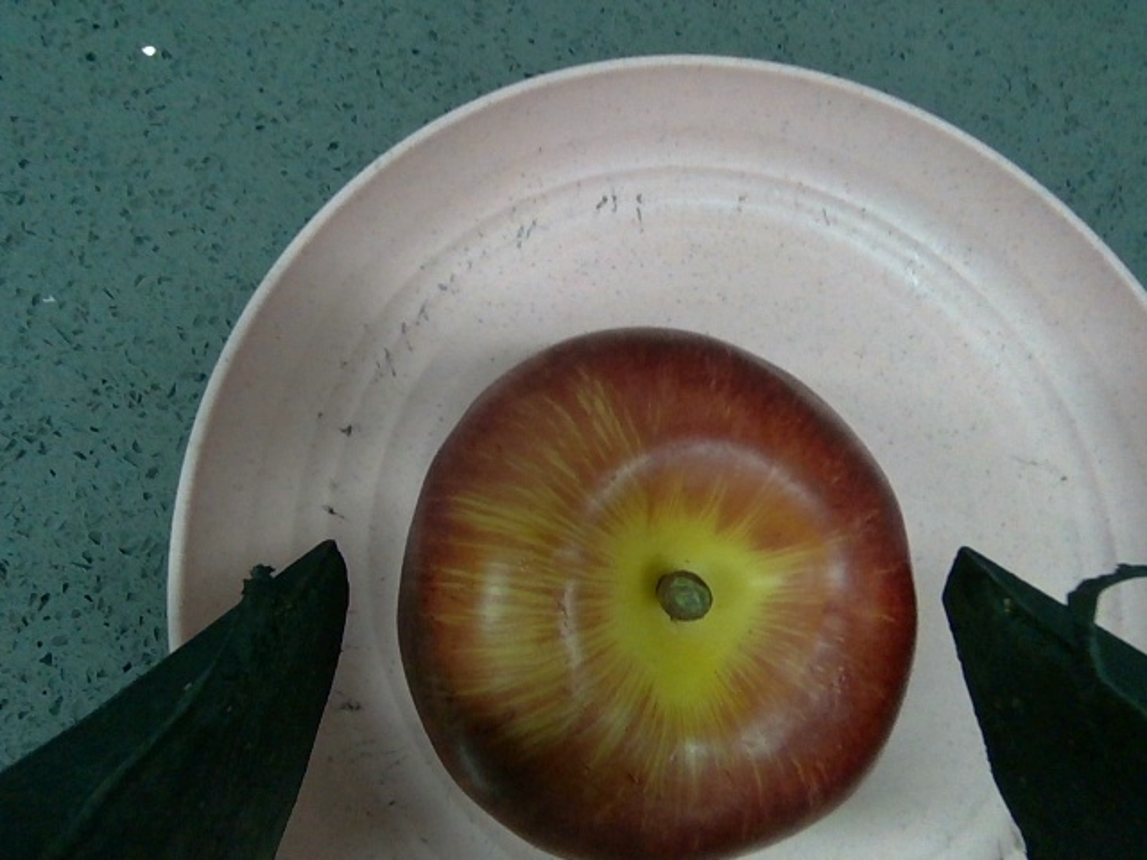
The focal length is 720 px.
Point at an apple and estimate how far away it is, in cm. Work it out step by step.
Location: (658, 599)
Edges: (400, 593), (913, 593)
Apparent size = 913 - 400 = 513 px
Physical size ≈ 6.8 cm
Depth = focal length · physical size / apparent size = 720 · 6.8 / 513 = 9.5 cm
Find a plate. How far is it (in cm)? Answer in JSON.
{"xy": [778, 210], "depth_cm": 18.0}
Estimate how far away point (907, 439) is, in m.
0.173
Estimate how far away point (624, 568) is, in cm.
8.8
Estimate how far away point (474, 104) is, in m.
0.156
